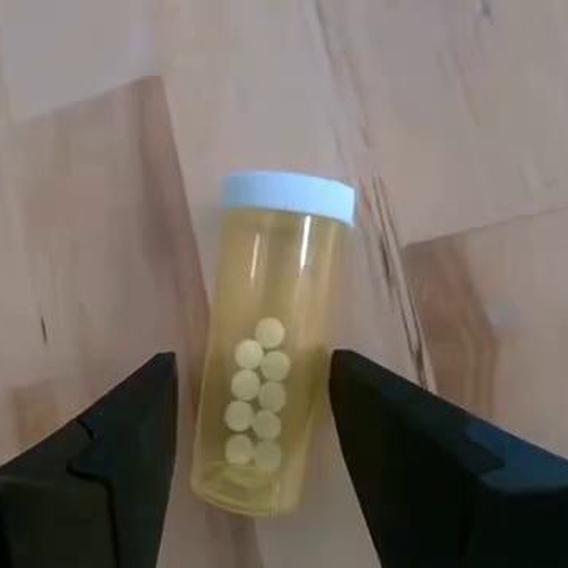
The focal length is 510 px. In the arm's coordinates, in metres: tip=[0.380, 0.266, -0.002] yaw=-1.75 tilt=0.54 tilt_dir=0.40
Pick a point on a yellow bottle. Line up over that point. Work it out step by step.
Yellow bottle: pixel (264, 347)
Spot straight below the gripper: (265, 370)
Gap right in the picture ~ -0.001 m
Gap up in the picture ~ 0.005 m
Picture right, in the arm's axes = (cos(yaw), sin(yaw)) = (cos(-1.75), sin(-1.75)) = (-0.178, -0.984)
Picture up, in the arm's axes = (-sin(yaw), cos(yaw)) = (0.984, -0.178)
Move = gap right * picture right + gap up * picture up = -0.001 * (-0.178, -0.984) + 0.005 * (0.984, -0.178) = (0.005, 0.000) m
Target = tip + move = (0.380, 0.266) + (0.005, 0.000) = (0.385, 0.266) m
Length of the move = sqrt(0.005**2 + 0.000**2) = 0.005 m
Already lined up (within 0.02 m)? 0.005 < 0.02, so yes
